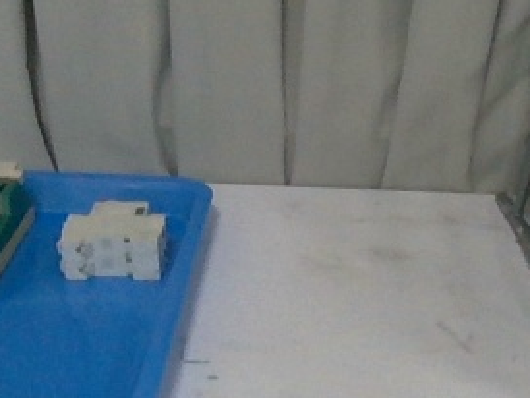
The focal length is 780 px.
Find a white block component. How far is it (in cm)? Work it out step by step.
Pixel: (115, 246)
Opposite edges: (58, 241), (165, 241)
Size in the image = 165 − 58 = 107 px
Real size ≈ 8.0 cm
Distance from the camera = focal length × real size / size in the image = 780 × 8.0 / 107 = 58.3 cm
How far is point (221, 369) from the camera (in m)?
0.51
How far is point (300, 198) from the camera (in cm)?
72.9
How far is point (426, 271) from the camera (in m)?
0.62
